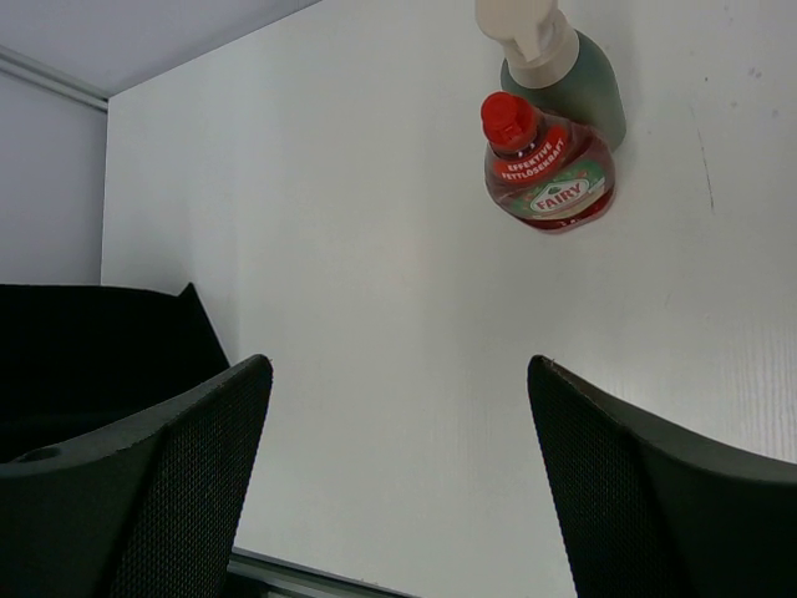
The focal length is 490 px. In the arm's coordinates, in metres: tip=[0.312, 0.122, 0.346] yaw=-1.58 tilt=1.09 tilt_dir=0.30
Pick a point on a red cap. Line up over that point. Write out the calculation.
Red cap: pixel (507, 115)
Going straight down, the gripper lands at: (591, 358)
Offset right in the image ≈ -0.002 m
Offset up in the image ≈ 0.134 m
Image right, in the arm's axes = (cos(yaw), sin(yaw)) = (cos(-1.58), sin(-1.58)) = (-0.009, -1.000)
Image up, in the arm's axes = (-sin(yaw), cos(yaw)) = (1.000, -0.009)
Move = offset right × image right + offset up × image up = -0.002 × (-0.009, -1.000) + 0.134 × (1.000, -0.009) = (0.134, 0.001) m
New position = tip + move = (0.312, 0.122) + (0.134, 0.001) = (0.446, 0.123) m
Length of the move = √(0.134² + 0.001²) = 0.134 m
Lined up before the move (within 0.02 m)? 0.134 ≥ 0.02, so no
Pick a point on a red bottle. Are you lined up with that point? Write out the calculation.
Red bottle: pixel (549, 165)
Going straight down, the gripper lands at: (591, 358)
Offset right in the image ≈ 0.008 m (measured in the arm's xy plane; from this camera angle, the point appears left of the landing spot)
Offset up in the image ≈ 0.121 m
Image right, in the arm's axes = (cos(yaw), sin(yaw)) = (cos(-1.58), sin(-1.58)) = (-0.009, -1.000)
Image up, in the arm's axes = (-sin(yaw), cos(yaw)) = (1.000, -0.009)
Move = offset right × image right + offset up × image up = 0.008 × (-0.009, -1.000) + 0.121 × (1.000, -0.009) = (0.121, -0.009) m
New position = tip + move = (0.312, 0.122) + (0.121, -0.009) = (0.433, 0.113) m
Length of the move = √(0.121² + (-0.009)²) = 0.121 m
Lined up (within 0.02 m)? 0.121 ≥ 0.02, so no
